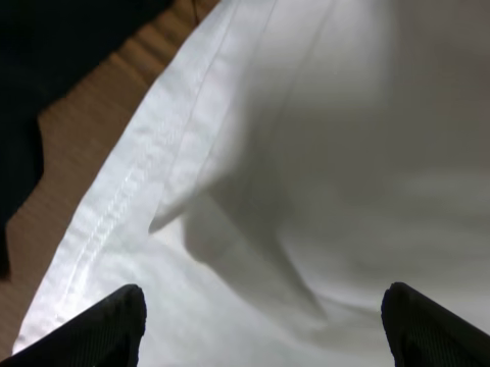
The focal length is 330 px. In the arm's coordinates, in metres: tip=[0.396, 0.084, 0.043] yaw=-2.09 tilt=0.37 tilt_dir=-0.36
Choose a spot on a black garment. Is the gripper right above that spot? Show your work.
Black garment: at (20, 47)
Where the gripper would land: (269, 248)
Gap right in the picture ~ -0.102 m
Gap up in the picture ~ 0.084 m
Picture right, in the arm's axes = (cos(yaw), sin(yaw)) = (cos(-2.09), sin(-2.09)) = (-0.496, -0.868)
Picture up, in the arm's axes = (-sin(yaw), cos(yaw)) = (0.868, -0.496)
Move = gap right * picture right + gap up * picture up = -0.102 * (-0.496, -0.868) + 0.084 * (0.868, -0.496) = (0.124, 0.047) m
Target = tip + move = (0.396, 0.084) + (0.124, 0.047) = (0.520, 0.131) m
Length of the move = sqrt(0.124**2 + 0.047**2) = 0.133 m
Lined up (within 0.02 m)? 0.133 >= 0.02, so no
